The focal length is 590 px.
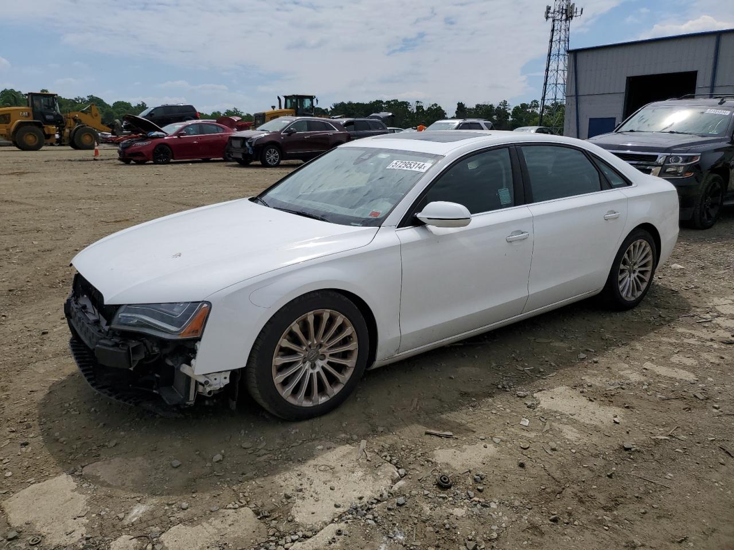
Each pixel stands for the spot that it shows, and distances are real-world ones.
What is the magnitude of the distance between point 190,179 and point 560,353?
40.5ft

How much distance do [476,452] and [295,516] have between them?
1.01 m

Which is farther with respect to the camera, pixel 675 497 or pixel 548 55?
pixel 548 55

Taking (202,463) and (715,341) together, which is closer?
(202,463)

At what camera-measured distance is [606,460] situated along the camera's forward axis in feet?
9.87

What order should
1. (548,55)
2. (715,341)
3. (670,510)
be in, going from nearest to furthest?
(670,510)
(715,341)
(548,55)

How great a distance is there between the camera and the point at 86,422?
3256 millimetres

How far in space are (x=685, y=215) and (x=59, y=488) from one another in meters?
8.37

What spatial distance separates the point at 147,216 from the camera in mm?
9117

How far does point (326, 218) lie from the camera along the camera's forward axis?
3.66 m

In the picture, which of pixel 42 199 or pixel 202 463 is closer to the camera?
pixel 202 463

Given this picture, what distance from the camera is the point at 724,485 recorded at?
2816 mm

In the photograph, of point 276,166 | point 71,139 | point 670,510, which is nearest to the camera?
point 670,510

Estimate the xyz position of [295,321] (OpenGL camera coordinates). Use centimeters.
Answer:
(-37, -24, -306)

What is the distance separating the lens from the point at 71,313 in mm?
3420

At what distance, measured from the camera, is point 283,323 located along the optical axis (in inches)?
118

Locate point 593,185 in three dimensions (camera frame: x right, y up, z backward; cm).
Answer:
(178, 70, -464)

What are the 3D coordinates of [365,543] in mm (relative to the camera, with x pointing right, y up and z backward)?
(-6, -1101, -2414)

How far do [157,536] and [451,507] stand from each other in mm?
1250

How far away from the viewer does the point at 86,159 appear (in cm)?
2123

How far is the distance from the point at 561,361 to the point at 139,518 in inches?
114

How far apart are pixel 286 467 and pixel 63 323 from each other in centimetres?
272

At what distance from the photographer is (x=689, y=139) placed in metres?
8.55
